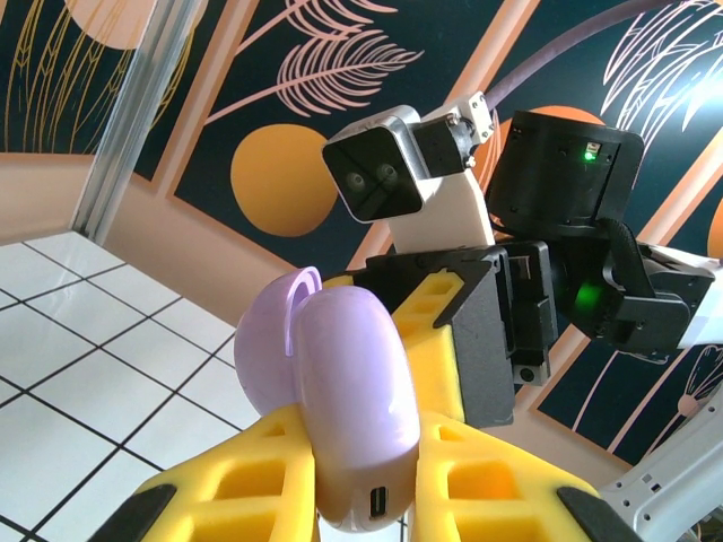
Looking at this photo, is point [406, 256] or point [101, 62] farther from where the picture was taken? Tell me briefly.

Probably point [101, 62].

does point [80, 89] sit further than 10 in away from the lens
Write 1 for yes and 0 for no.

1

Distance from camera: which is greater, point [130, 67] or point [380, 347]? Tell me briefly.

point [130, 67]

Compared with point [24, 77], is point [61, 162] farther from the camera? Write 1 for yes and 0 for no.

1

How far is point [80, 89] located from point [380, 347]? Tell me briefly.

Roughly 27.1 in.

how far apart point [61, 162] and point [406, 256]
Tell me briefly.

I get 25.0 in.

